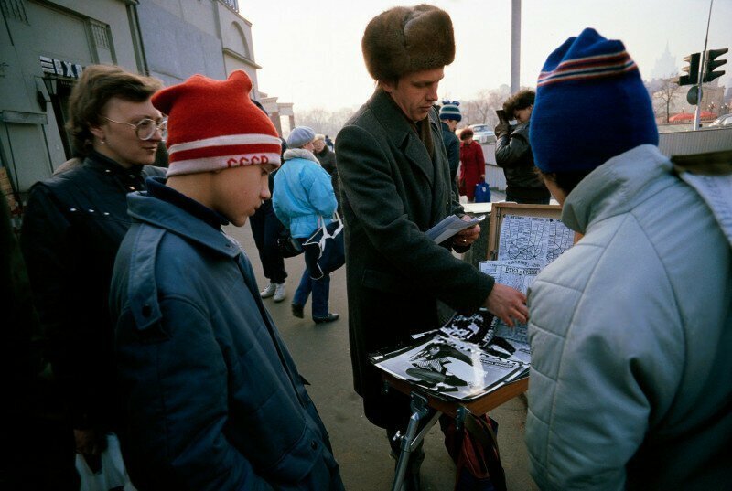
From where the picture was taken, the red knit hat at (216, 125) is about 74.9 cm away.
Of the surface at (618, 204) and the woman with eyeglasses at (91, 240), the camera is farther from the woman with eyeglasses at (91, 240).
The camera sees the round eyeglasses at (145, 127) at a depth of 110.9 cm.
